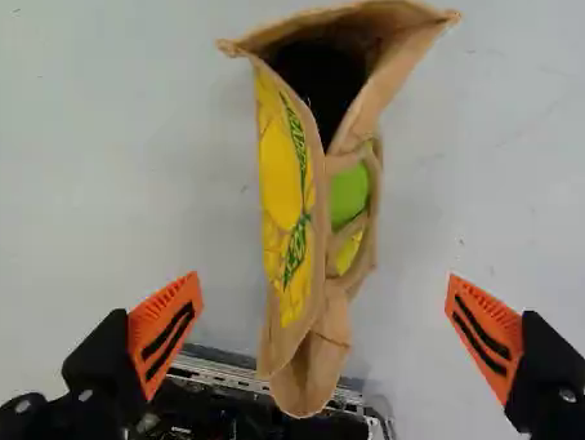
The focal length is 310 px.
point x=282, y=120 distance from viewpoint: 40.1 cm
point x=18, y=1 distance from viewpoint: 56.2 cm
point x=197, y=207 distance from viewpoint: 63.6 cm
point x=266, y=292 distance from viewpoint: 67.6 cm
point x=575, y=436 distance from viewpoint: 8.6 cm
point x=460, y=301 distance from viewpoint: 15.7 cm
